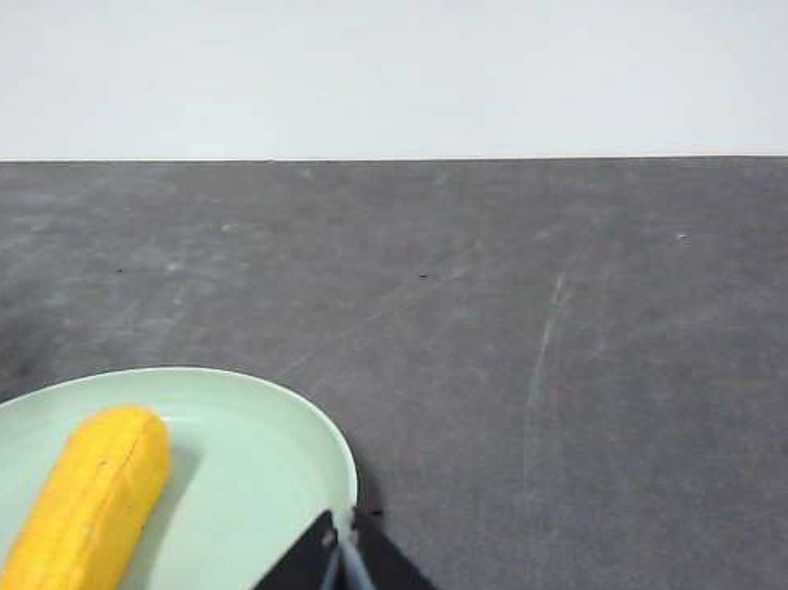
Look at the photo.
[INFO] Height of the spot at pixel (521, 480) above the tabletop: 0 millimetres
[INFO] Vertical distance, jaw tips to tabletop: 124 millimetres
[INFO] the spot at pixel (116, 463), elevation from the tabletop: 40 millimetres
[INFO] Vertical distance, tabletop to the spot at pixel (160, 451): 26 millimetres
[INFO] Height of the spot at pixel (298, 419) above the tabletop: 21 millimetres
